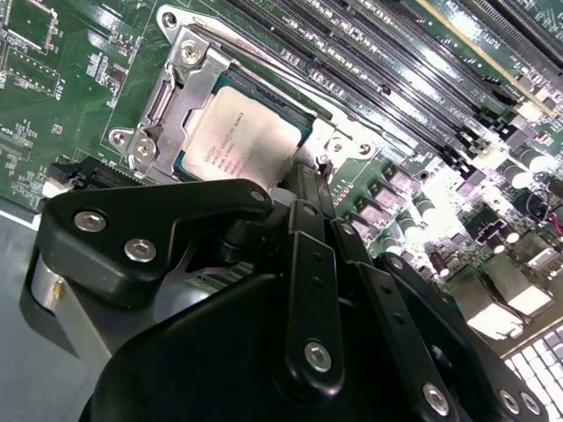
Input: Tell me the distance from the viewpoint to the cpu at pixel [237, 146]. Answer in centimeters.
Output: 14.9 cm
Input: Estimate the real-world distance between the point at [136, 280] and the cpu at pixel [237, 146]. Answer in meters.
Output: 0.091 m
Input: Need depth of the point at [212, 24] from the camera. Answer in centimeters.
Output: 13.1 cm
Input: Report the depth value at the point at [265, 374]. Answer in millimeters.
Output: 65 mm
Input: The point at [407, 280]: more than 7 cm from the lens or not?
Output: yes
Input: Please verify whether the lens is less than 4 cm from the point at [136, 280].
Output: no
